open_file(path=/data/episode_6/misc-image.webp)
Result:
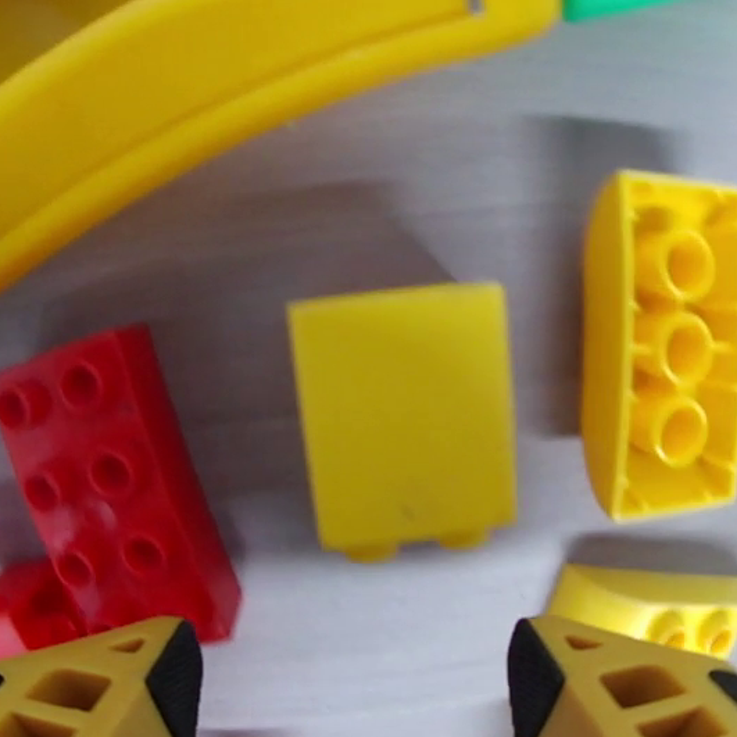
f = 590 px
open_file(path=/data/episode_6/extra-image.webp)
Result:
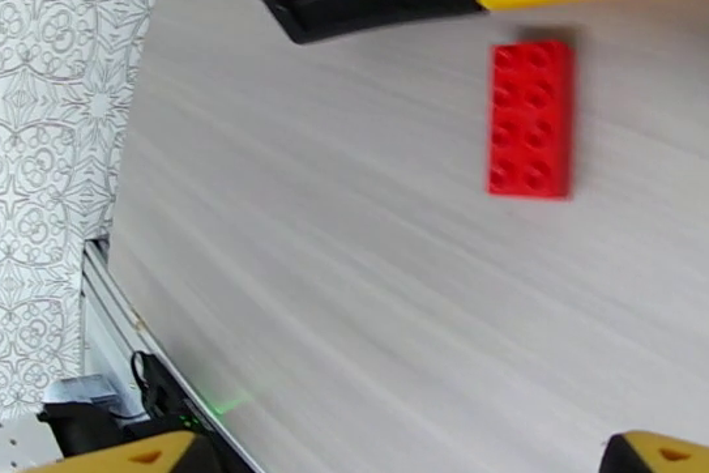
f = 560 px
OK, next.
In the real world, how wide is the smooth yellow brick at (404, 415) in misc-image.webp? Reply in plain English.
A gripper closing on the smooth yellow brick at (404, 415) in misc-image.webp needs an opening of about 3.1 cm.
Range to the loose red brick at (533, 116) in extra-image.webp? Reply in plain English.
The photo places the loose red brick at (533, 116) in extra-image.webp at a depth of 21.7 cm.
